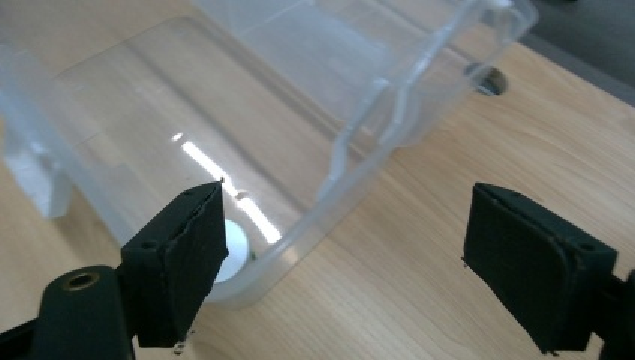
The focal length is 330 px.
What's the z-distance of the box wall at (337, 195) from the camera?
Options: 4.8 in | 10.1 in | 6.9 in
10.1 in
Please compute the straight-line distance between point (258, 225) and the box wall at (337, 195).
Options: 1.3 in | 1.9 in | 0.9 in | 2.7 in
2.7 in
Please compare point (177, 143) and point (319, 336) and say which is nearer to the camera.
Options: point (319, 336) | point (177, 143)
point (319, 336)
